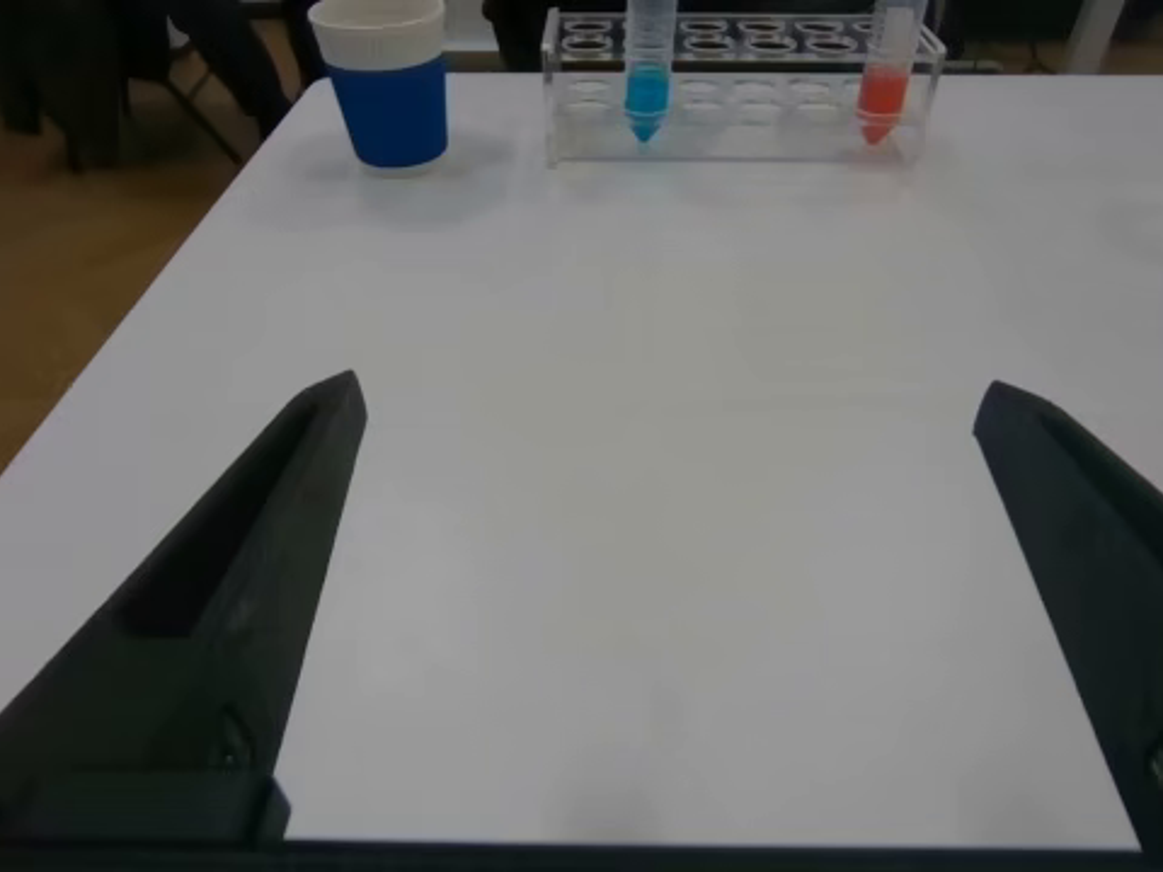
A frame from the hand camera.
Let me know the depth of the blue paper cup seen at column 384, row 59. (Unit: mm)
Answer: It's roughly 431 mm from the lens.
